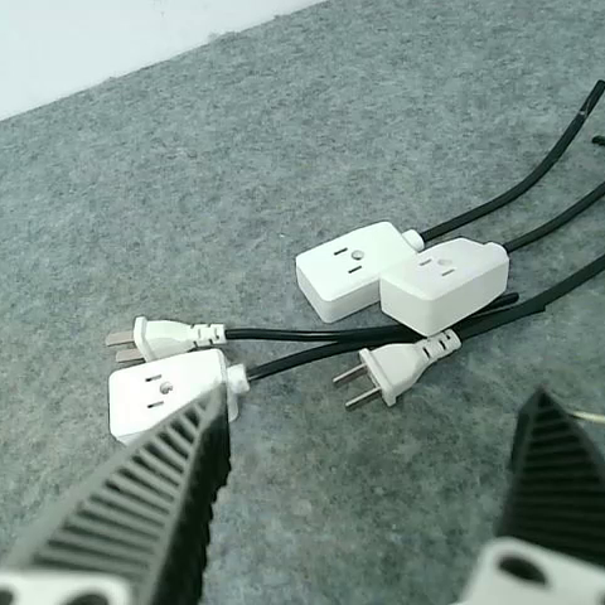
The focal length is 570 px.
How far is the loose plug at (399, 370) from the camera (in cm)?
22.1
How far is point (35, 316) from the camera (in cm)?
28.2
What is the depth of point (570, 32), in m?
0.327
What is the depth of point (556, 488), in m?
0.087
